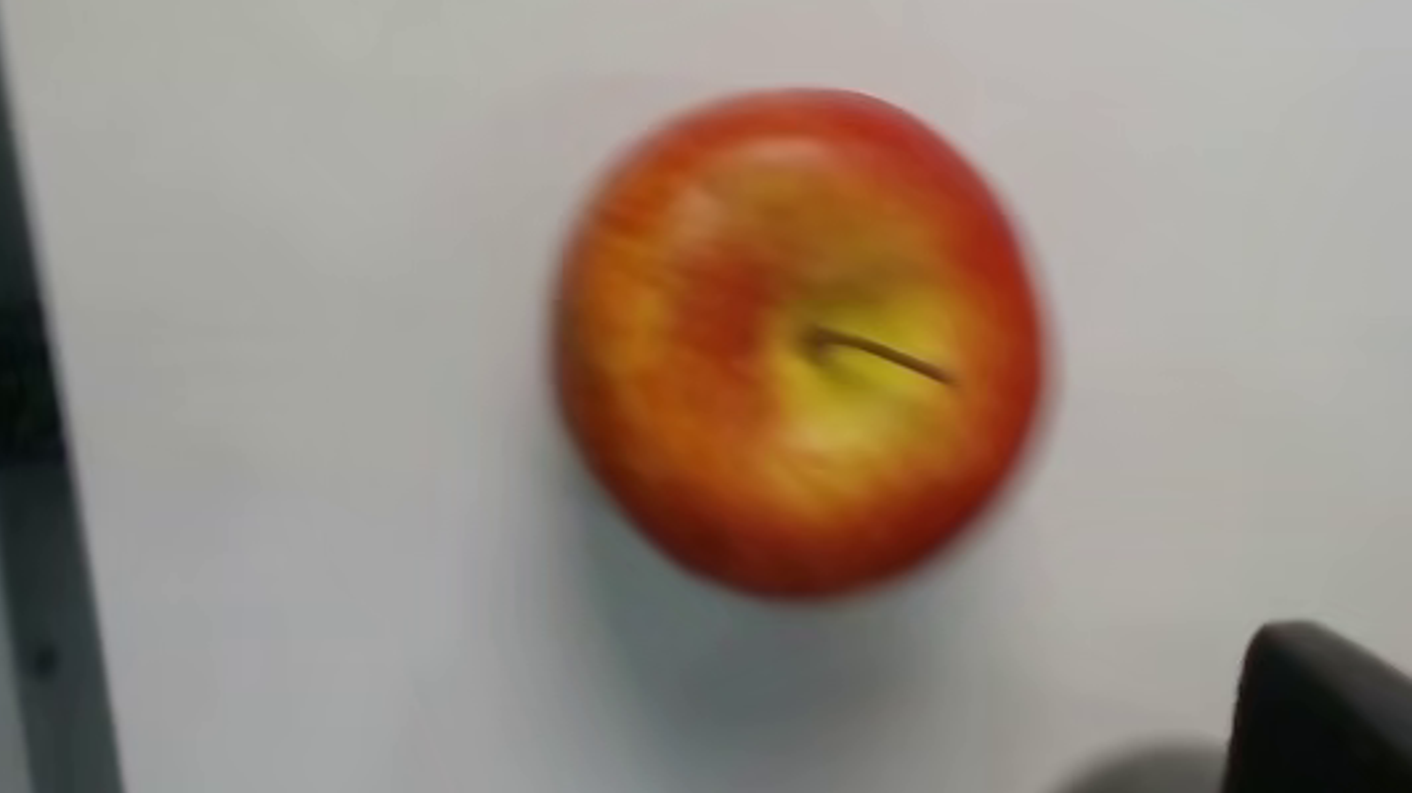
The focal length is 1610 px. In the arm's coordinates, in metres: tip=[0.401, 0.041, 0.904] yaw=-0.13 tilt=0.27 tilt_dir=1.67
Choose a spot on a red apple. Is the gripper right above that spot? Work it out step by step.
Red apple: pixel (802, 340)
Going straight down, the gripper lands at: (608, 362)
Offset right in the image ~ 0.028 m
Offset up in the image ~ 0.005 m
Image right, in the arm's axes = (cos(yaw), sin(yaw)) = (cos(-0.13), sin(-0.13)) = (0.992, -0.130)
Image up, in the arm's axes = (-sin(yaw), cos(yaw)) = (0.130, 0.992)
Move = offset right * image right + offset up * image up = 0.028 * (0.992, -0.130) + 0.005 * (0.130, 0.992) = (0.028, 0.001) m
New position = tip + move = (0.401, 0.041) + (0.028, 0.001) = (0.429, 0.042) m
Distance to move = sqrt(0.028**2 + 0.001**2) = 0.028 m
Lined up (within 0.02 m)? 0.028 >= 0.02, so no
